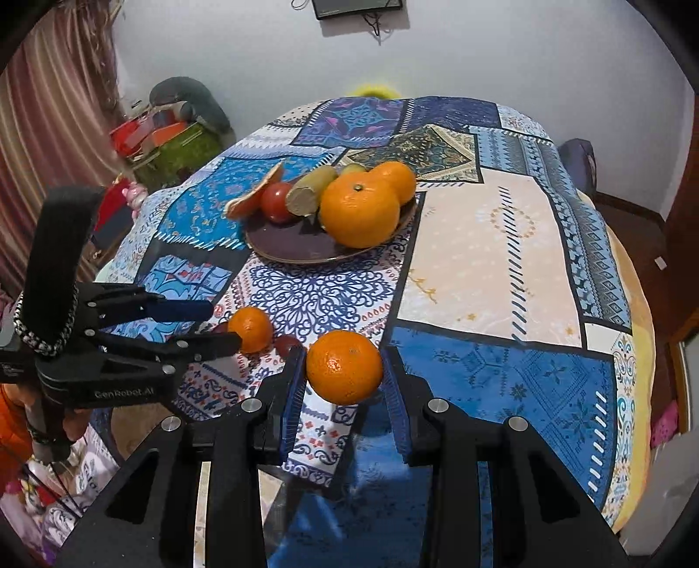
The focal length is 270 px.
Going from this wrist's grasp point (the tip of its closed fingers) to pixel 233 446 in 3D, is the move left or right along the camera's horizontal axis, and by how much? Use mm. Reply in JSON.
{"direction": "left", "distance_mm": 28}

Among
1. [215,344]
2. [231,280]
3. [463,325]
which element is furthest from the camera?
[231,280]

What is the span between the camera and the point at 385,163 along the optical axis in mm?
252

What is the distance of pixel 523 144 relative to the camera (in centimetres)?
34.7

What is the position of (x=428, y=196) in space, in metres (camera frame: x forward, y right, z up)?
(0.298, 0.103, 0.110)

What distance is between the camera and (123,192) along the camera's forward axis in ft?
2.457

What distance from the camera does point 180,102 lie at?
1074 millimetres

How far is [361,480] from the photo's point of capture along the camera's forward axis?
134mm

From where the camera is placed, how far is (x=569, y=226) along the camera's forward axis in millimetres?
222

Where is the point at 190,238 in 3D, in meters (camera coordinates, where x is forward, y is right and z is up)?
(0.336, -0.214, 0.073)

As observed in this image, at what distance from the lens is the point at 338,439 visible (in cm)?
15.4

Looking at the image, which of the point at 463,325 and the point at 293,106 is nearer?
the point at 463,325

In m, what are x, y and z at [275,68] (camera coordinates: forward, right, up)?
(1.029, -0.345, 1.153)

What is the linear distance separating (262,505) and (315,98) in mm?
1525

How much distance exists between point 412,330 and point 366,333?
0.035 meters

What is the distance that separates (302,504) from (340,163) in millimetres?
451

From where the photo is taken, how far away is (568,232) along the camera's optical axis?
218mm

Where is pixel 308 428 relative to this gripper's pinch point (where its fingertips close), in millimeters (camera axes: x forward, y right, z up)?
(30, -23, -54)

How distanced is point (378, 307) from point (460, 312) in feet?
0.218

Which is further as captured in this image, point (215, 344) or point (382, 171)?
point (382, 171)

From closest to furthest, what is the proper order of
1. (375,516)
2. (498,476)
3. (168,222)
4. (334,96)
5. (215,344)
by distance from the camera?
(498,476) < (375,516) < (215,344) < (168,222) < (334,96)

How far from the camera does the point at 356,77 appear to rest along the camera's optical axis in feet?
3.328

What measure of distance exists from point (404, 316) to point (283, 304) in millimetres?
104

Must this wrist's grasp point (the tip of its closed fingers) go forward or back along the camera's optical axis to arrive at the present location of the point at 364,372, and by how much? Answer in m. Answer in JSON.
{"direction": "back", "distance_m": 0.029}

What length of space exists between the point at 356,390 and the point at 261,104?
5.320ft

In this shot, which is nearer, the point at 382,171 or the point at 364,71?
the point at 382,171

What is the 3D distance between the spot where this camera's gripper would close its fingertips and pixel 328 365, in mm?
30
